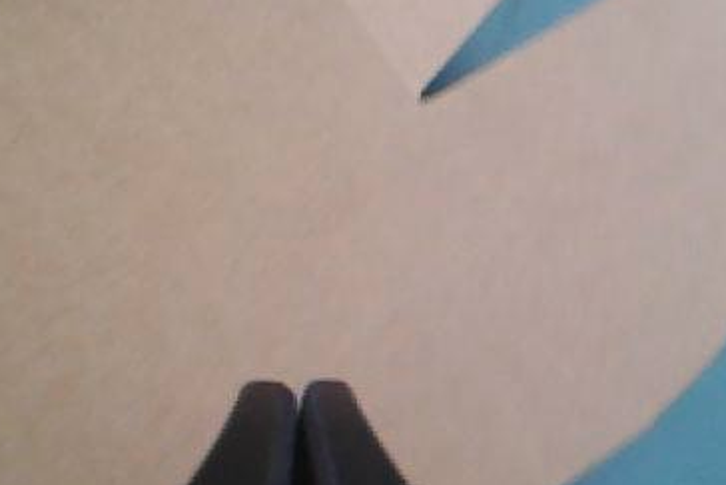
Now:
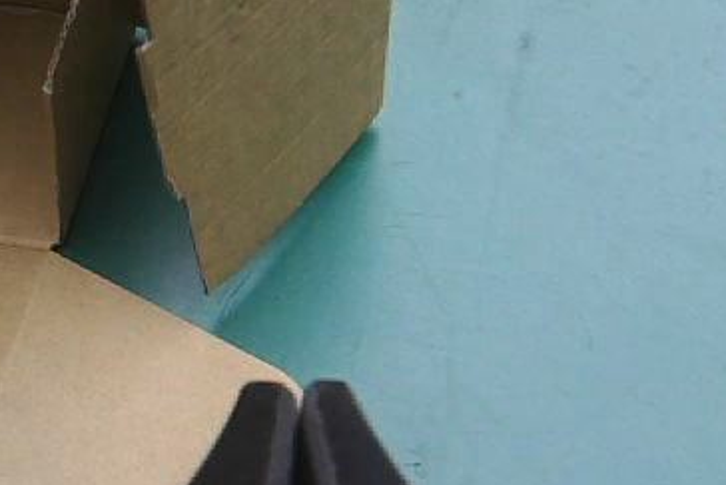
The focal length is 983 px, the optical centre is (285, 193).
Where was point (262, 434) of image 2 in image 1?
on the gripper
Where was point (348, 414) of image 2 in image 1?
on the gripper
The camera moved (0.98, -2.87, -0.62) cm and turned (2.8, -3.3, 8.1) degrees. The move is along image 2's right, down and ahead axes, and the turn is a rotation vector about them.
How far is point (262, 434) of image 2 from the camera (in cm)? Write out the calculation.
Same point in image 1: it moves with the camera, so can't triangulate
Depth ~ 10.2 cm
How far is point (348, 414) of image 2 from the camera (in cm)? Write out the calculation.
Same point in image 1: it moves with the camera, so can't triangulate
Depth ~ 10.9 cm
